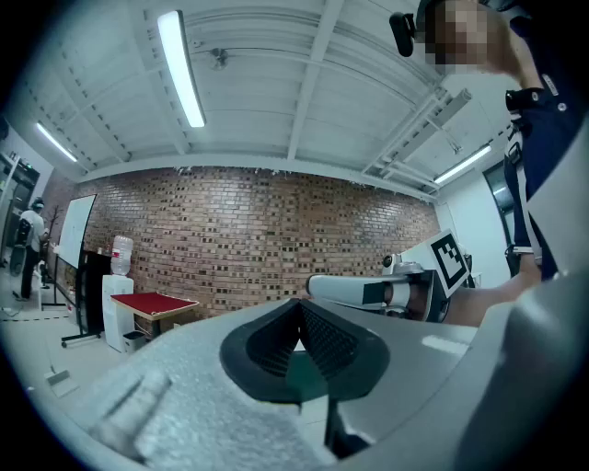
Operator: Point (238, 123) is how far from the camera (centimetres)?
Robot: 148.4 cm
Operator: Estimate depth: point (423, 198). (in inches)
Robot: 94.1 in
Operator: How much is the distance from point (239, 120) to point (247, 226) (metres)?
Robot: 1.406 m
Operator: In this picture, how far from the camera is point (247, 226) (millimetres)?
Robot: 1553 mm
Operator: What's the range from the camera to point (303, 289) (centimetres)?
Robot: 149.4 cm
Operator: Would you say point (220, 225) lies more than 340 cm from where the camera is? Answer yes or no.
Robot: no
